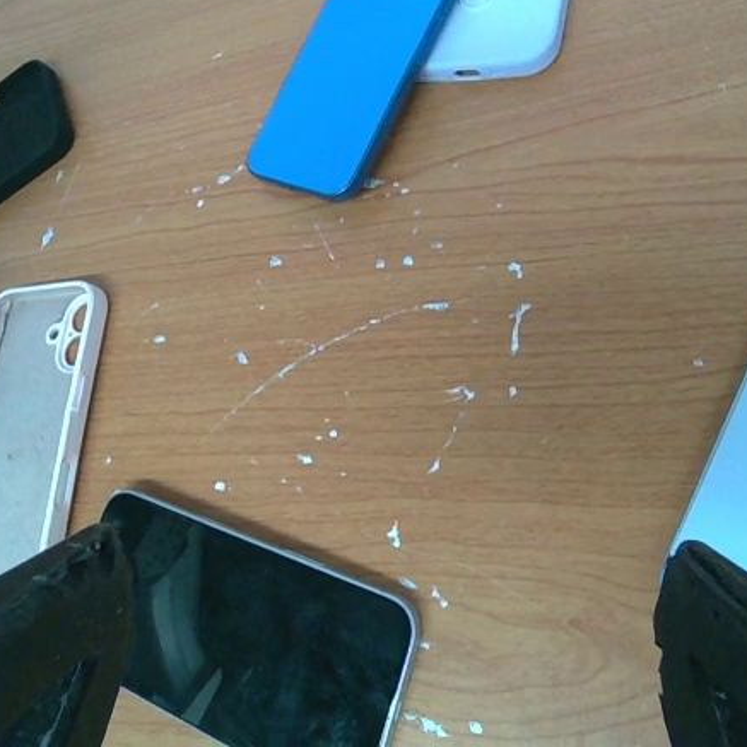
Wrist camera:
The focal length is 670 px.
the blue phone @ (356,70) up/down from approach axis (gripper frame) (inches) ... up: 1.5
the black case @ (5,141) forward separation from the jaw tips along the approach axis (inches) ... 13.0
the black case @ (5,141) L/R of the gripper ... left
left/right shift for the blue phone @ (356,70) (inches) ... left: 0.7
